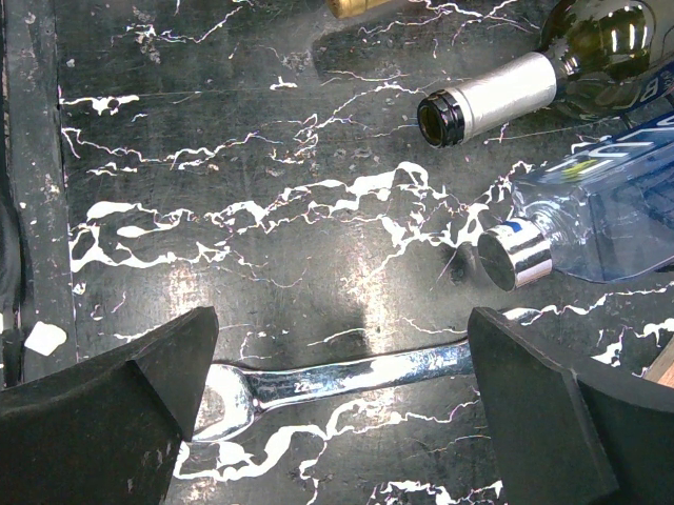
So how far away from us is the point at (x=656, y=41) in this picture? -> 22.6cm
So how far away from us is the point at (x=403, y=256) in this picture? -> 28.1cm
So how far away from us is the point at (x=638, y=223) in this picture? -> 21.7cm
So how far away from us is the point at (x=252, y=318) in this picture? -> 26.9cm
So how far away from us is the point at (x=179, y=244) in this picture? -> 26.9cm
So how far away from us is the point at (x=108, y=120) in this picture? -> 27.4cm
